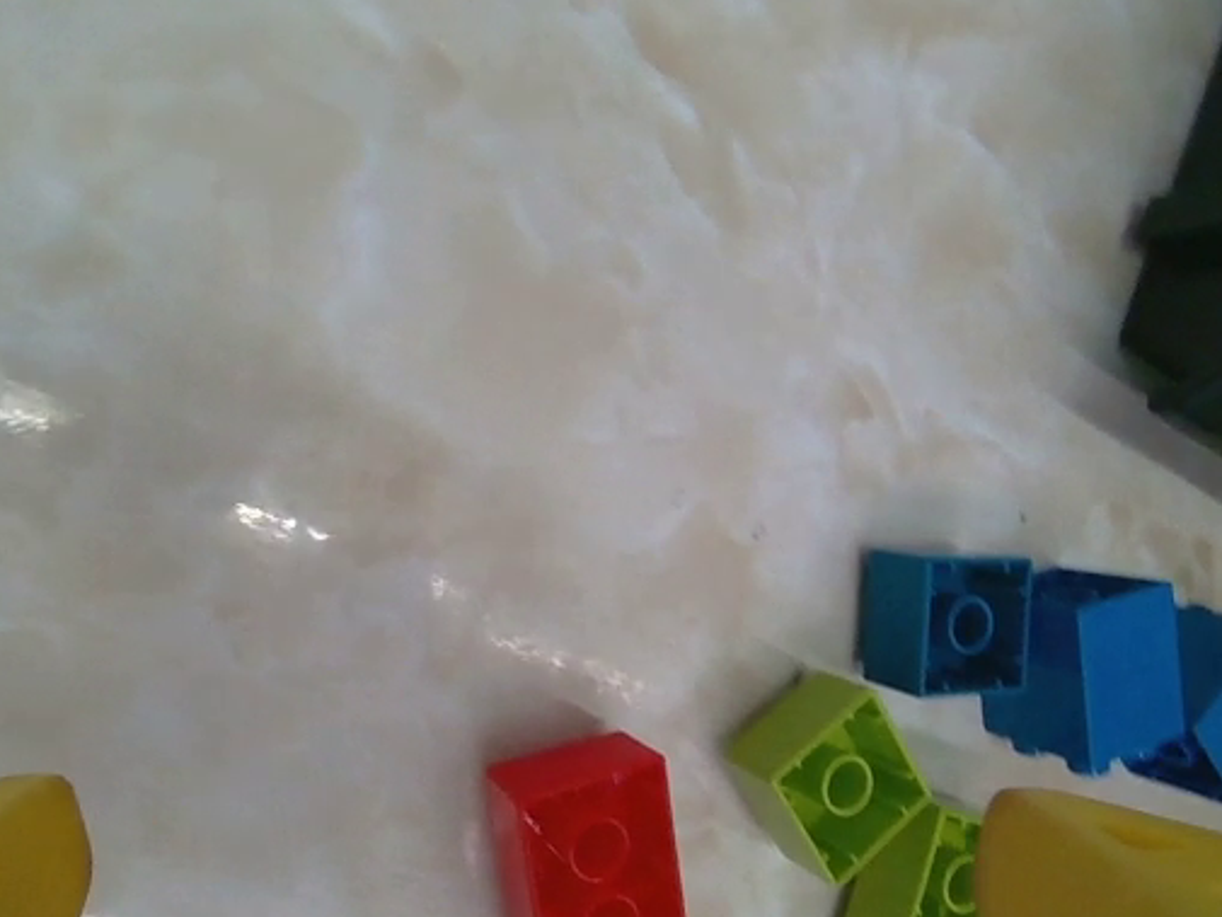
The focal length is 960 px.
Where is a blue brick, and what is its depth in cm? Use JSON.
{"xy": [940, 620], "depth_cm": 21.7}
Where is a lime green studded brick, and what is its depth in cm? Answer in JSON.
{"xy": [826, 777], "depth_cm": 20.4}
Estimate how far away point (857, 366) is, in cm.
23.0
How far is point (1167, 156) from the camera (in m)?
0.26
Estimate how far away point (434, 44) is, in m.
0.19
